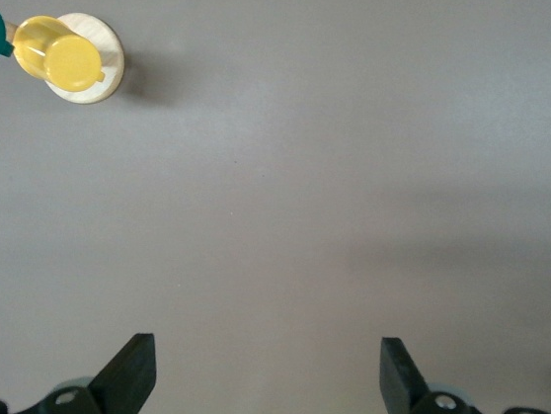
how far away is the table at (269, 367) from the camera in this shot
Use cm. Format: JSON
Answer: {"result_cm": 65.4}
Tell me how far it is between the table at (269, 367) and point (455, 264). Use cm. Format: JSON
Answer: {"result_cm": 35.6}
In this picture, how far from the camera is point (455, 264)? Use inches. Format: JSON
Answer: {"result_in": 23.4}
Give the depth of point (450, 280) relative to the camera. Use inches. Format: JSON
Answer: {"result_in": 23.6}
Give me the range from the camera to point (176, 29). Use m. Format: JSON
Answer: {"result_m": 0.586}
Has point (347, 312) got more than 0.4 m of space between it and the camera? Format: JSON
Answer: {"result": true}
